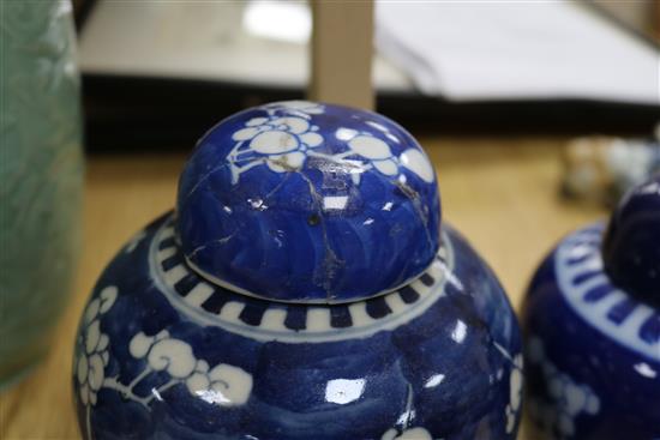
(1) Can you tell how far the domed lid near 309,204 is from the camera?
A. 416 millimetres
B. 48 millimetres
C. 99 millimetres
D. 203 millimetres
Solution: A
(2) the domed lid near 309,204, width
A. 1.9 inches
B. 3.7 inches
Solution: B
